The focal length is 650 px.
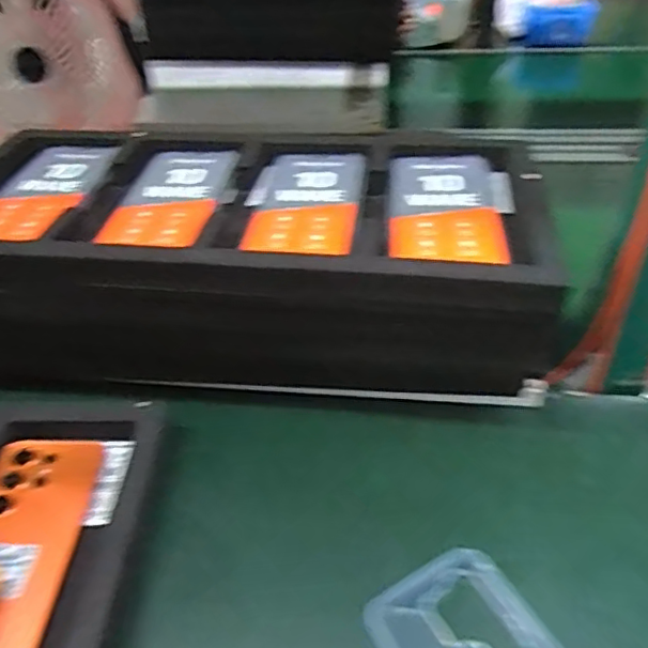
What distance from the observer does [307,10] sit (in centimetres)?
120.3

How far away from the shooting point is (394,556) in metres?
0.442

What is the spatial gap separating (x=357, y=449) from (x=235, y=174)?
25.7 centimetres

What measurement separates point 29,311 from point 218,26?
0.876 meters

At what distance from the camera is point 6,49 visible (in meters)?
0.867

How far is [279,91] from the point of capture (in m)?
1.113

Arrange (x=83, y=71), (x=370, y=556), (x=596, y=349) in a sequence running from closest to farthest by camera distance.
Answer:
(x=370, y=556) → (x=596, y=349) → (x=83, y=71)

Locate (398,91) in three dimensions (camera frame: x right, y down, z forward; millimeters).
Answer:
(149, -469, 1298)

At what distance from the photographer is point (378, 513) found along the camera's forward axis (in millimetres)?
460

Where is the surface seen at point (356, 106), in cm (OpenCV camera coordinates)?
(5.1, -34.6, 102.2)

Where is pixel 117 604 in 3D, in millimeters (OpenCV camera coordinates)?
(-124, 168, 392)

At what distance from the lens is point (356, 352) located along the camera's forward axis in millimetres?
470

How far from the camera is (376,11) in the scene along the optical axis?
1218 millimetres

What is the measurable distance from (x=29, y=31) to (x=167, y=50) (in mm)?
418

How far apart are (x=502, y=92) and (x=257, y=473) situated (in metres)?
1.107

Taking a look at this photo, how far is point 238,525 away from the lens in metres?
0.447

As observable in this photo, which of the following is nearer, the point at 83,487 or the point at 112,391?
the point at 83,487

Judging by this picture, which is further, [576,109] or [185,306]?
[576,109]

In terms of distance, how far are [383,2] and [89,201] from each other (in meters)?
0.904

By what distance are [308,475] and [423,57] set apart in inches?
41.02

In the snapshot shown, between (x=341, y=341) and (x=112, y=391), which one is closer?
(x=341, y=341)

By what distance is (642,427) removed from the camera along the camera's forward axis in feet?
1.646

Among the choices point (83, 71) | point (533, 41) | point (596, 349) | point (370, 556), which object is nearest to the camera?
point (370, 556)
